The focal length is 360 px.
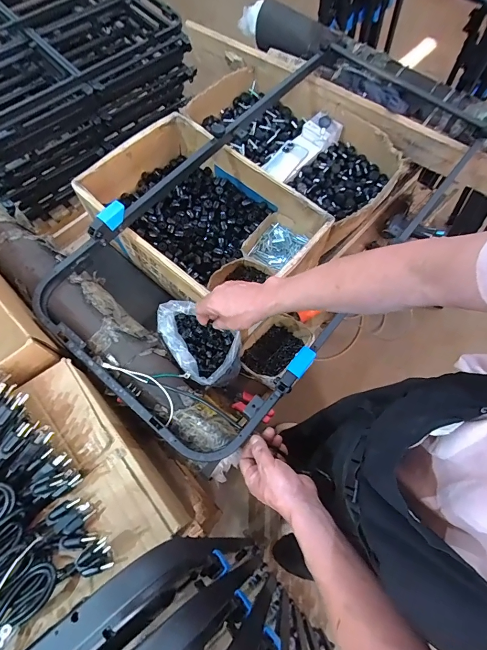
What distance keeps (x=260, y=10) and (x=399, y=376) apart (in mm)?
1402

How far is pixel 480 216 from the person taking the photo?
3.738 feet

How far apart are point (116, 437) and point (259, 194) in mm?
682

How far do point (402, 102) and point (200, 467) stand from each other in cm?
100.5

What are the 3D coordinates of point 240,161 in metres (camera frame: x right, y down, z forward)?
(-0.008, -0.402, 0.886)

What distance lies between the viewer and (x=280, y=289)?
560mm

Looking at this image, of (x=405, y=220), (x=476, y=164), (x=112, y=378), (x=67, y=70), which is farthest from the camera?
(x=67, y=70)

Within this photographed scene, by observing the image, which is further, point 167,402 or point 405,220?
point 405,220

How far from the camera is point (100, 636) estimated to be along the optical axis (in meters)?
0.34

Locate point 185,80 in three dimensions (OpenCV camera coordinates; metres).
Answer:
(-0.291, -1.221, 1.803)

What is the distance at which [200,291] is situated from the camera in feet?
2.37

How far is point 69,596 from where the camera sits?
470mm

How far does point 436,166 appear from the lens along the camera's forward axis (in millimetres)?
995

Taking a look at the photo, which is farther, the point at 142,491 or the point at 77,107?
the point at 77,107

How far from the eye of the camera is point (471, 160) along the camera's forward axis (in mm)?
869

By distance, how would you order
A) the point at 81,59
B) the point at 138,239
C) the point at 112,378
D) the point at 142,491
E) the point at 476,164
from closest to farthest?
1. the point at 142,491
2. the point at 112,378
3. the point at 138,239
4. the point at 476,164
5. the point at 81,59

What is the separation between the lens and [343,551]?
1.495ft

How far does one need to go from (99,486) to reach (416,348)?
127.1 centimetres

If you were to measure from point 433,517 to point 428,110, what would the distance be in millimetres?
981

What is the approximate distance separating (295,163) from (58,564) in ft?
3.49

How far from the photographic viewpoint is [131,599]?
14.18 inches

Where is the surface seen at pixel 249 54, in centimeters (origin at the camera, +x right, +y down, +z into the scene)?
(1.7, -79.9, 106.9)

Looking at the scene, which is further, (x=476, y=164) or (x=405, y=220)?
(x=405, y=220)
